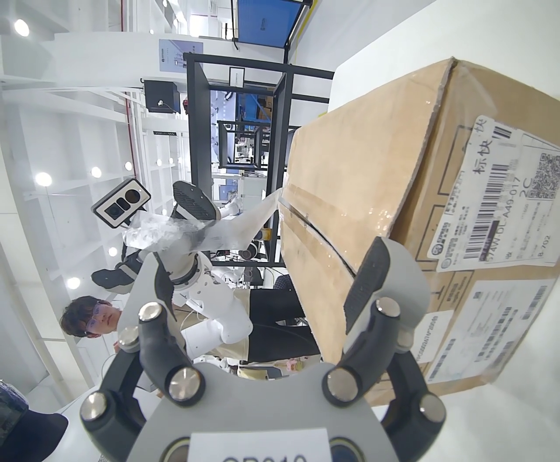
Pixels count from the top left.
Checking: how far is the point at (146, 365) from the point at (327, 148)? Answer in cm. Return JSON. Answer: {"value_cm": 19.5}
Checking: how far is the point at (161, 80) from the point at (124, 355)? Answer in cm. Return JSON. Answer: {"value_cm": 469.7}
Checking: how far is the point at (233, 52) from the point at (464, 75)? Answer in cm. Return JSON. Answer: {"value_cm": 458.6}
How much extra depth does the point at (233, 52) have over the point at (146, 365)? Answer in cm. Return JSON. Answer: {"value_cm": 338.3}
